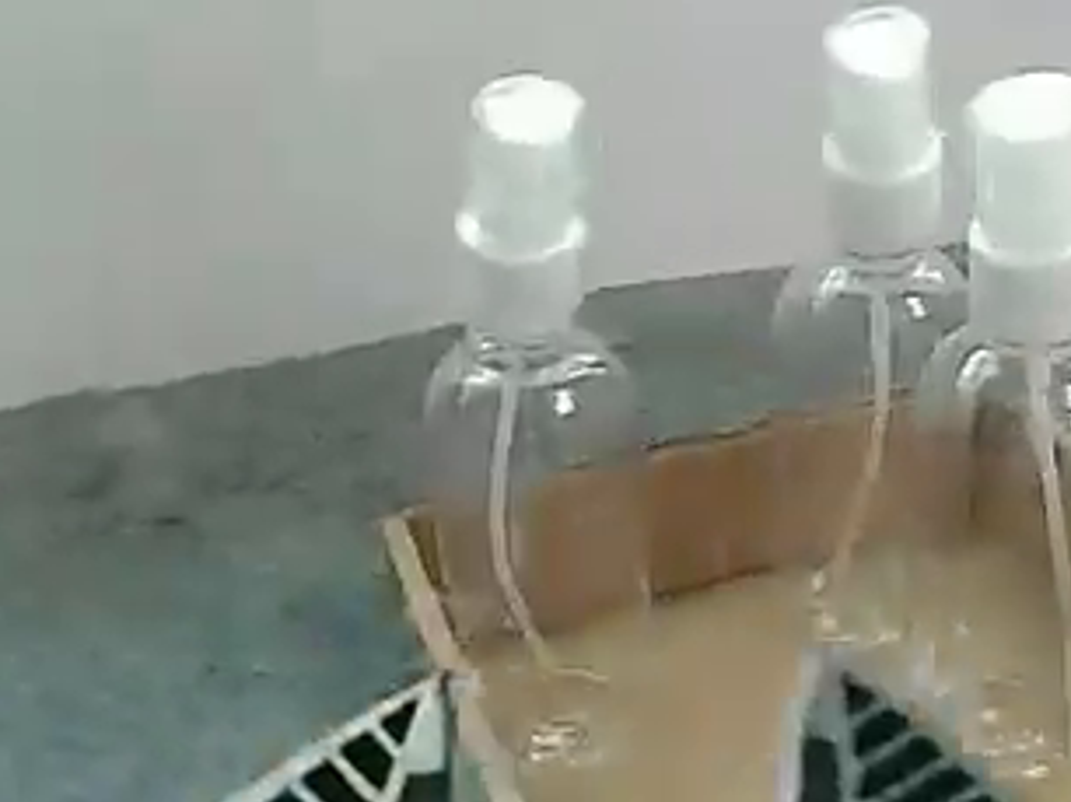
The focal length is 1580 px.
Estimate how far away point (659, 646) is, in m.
0.362
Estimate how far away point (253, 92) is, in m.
0.444
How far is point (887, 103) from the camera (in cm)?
27.5
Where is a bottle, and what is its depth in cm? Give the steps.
Position in the image: (530, 404)
Endpoints: (424, 431), (637, 409)
Span in the image = √((637 - 424)² + (431 - 409)²) = 214 px
Real span ≈ 4.0 cm
Distance = focal length × real span / span in the image = 1580 × 4.0 / 214 = 29.5 cm
